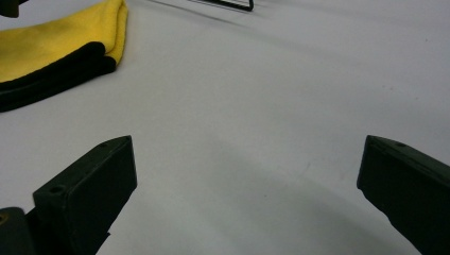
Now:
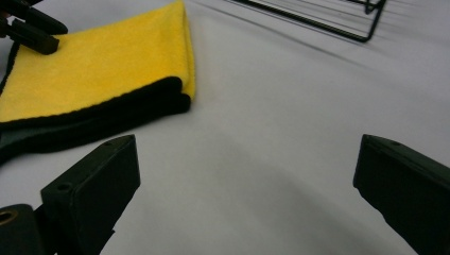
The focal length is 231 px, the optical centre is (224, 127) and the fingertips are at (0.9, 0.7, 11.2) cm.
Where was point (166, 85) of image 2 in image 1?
[92, 49]
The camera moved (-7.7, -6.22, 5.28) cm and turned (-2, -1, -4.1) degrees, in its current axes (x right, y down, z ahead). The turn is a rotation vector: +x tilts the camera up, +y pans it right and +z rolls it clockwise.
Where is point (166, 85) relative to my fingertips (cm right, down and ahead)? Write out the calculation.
Same point in image 1: (92, 49)
Lens distortion: small
With the camera's turn undone = (92, 49) rotated by (2, 1, 4.1) degrees = (102, 32)
Disparity in x = 102 - 166 = -64 px
Pixels from centre = 102 - 224 = -122 px
Depth = (focal length * move right - pixels from centre * move ahead) / disparity = (231 * (-7.7) - (-122) * 5.28) / (-64) = (-1778.7 - (-644.16)) / (-64) = -1134.54 / (-64) = 17.7 cm
Right of the camera = (x - centre x) * depth / focal length = (166 - 224) * 17.7 / 231 = -4.4 cm
Down from the camera = (y - centre y) * depth / focal length = (85 - 127) * 17.7 / 231 = -3.2 cm
Offset = (right, down, depth) - fingertips = (-4.4, -3.2, 17.7) - (0.9, 0.7, 11.2) = (-5.3, -3.9, 6.5) cm
Between the fingers? no
